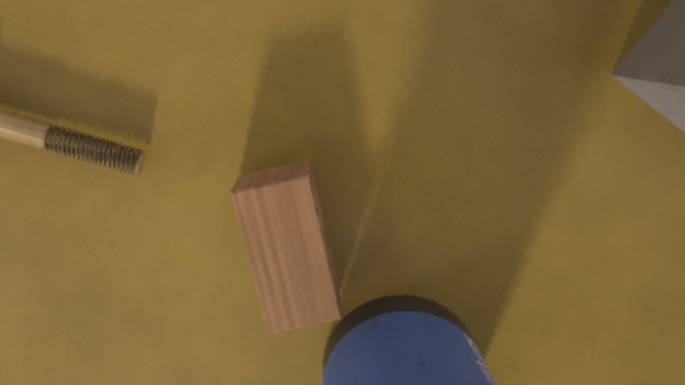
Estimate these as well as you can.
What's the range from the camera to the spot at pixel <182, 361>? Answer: 25.2 cm
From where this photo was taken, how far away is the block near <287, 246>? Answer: 21.5 cm
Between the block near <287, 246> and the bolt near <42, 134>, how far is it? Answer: 9.3 cm
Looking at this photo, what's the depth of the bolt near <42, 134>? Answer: 21.6 cm
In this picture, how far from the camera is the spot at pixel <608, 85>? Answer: 23.2 cm
